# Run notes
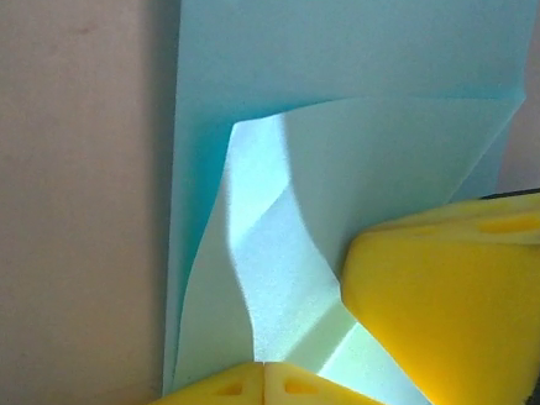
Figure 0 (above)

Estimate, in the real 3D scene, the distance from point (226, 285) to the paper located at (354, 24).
4.8 centimeters

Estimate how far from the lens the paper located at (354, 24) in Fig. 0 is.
8.1 centimeters

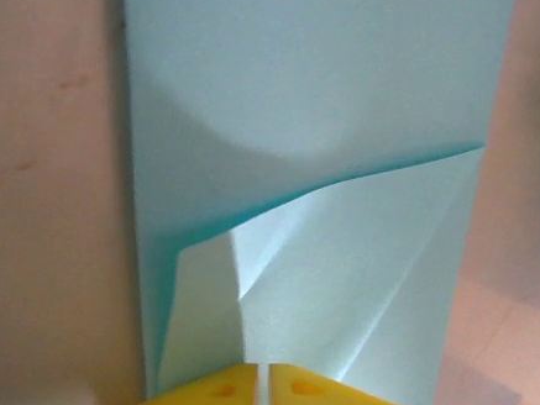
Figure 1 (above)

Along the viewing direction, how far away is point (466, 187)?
12.7 centimeters

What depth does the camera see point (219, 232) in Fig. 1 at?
8.0 centimeters

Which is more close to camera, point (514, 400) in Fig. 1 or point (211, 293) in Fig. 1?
Point (211, 293) in Fig. 1

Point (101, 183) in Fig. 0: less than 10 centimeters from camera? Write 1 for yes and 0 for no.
1

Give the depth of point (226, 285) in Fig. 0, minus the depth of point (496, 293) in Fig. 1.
-8.2 centimeters

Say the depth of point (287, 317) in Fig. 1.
9.6 centimeters

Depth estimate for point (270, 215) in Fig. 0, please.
8.1 centimeters

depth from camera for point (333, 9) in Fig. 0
7.8 centimeters

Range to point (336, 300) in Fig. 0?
10.0 centimeters

